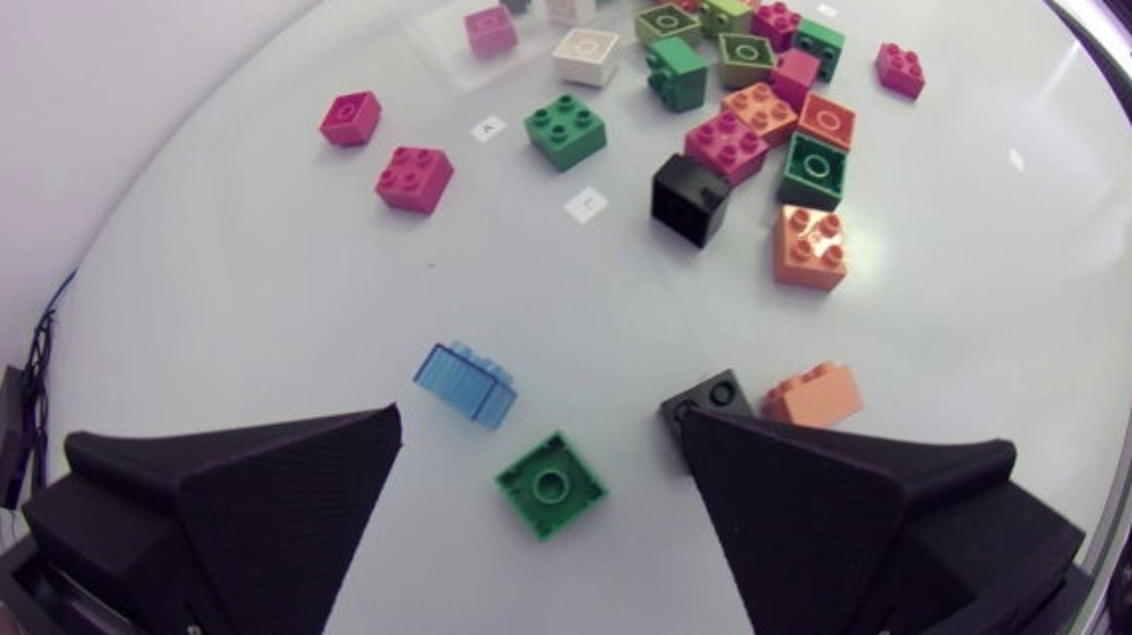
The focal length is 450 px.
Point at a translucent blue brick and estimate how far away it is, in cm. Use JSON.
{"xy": [467, 381], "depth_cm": 17.0}
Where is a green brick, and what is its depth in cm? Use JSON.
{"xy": [551, 487], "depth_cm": 16.3}
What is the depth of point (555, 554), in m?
0.17
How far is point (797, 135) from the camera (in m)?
0.19
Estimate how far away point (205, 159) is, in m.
0.33
